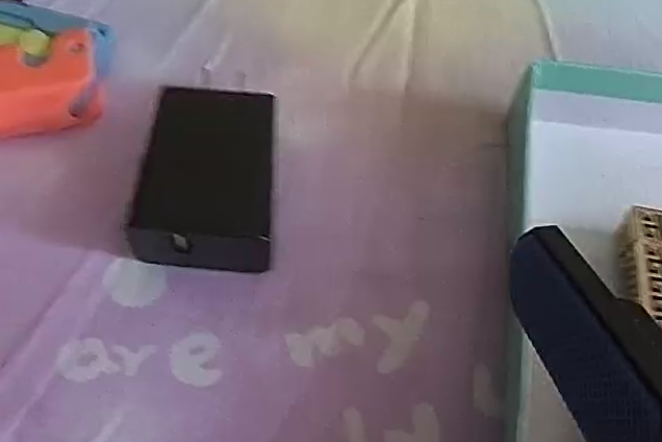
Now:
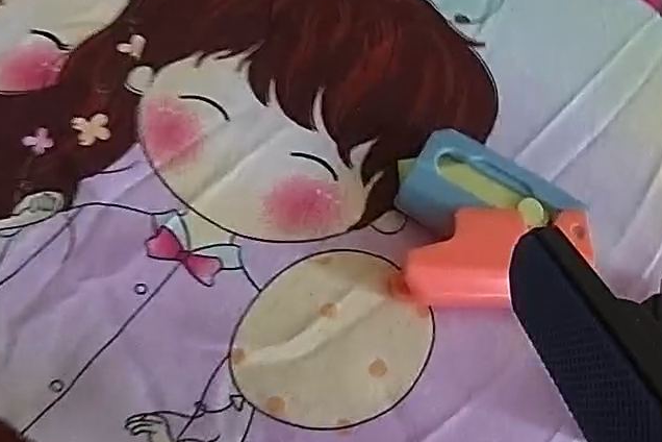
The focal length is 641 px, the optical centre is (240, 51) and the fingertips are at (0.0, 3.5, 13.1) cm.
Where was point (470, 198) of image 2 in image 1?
out of view
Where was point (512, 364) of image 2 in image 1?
[38, 187]
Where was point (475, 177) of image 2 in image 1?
out of view
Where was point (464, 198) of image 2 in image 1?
out of view
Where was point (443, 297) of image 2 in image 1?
out of view
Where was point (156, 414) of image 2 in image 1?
out of view
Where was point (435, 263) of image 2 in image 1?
out of view
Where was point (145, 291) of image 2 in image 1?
out of view
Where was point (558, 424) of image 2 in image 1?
[94, 243]
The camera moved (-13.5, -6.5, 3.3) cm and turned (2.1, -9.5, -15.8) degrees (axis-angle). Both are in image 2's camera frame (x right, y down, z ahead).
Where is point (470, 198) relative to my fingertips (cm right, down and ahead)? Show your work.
Match in image 1: out of view, so can't triangulate
Depth ≈ 20.1 cm
Right of the camera ≈ 7.7 cm
Down from the camera ≈ 4.9 cm
From the fingertips = (right, down, depth) - fingertips = (7.7, 4.9, 20.1) - (0.0, 3.5, 13.1) = (7.7, 1.4, 7.0) cm
Between the fingers? no
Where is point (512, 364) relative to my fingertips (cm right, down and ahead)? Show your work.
Match in image 1: (38, 187)
Lens distortion: too large to triangulate
Depth ≈ 18.0 cm
Right of the camera ≈ 9.0 cm
Down from the camera ≈ 10.3 cm
From the fingertips = (right, down, depth) - fingertips = (9.0, 10.3, 18.0) - (0.0, 3.5, 13.1) = (9.0, 6.8, 4.9) cm
Between the fingers? no
